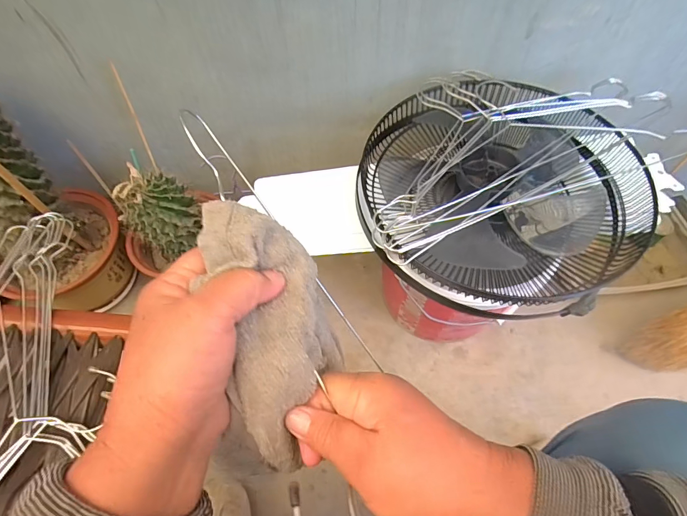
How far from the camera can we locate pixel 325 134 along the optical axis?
0.683 m

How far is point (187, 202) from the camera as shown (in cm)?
64.0

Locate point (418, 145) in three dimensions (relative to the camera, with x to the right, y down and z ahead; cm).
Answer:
(11.2, -16.8, 58.8)

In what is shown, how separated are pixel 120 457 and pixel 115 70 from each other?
564 millimetres

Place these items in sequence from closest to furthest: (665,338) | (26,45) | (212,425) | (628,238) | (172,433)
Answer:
(172,433), (212,425), (628,238), (26,45), (665,338)

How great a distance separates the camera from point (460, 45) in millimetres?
546

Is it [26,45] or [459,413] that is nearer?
[26,45]

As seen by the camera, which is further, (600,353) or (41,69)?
(600,353)

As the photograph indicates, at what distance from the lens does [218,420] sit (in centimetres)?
20.5

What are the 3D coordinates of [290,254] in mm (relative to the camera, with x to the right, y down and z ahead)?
(-32, -2, 237)

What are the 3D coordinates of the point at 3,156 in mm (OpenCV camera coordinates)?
(-476, -142, 550)

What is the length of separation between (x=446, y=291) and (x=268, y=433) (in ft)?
0.938

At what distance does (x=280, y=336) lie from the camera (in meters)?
0.214

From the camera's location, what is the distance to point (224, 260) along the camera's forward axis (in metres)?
0.226

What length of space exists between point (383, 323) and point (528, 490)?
58.6 cm

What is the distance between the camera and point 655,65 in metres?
0.589

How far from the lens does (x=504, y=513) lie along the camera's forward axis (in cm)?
19.0

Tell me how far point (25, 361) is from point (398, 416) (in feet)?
1.267

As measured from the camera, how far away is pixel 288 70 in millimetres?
583

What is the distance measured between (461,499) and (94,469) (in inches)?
6.66

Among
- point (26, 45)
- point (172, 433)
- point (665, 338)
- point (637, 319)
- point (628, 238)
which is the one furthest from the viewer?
point (637, 319)

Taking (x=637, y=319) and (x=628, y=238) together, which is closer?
(x=628, y=238)

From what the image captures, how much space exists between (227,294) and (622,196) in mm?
531
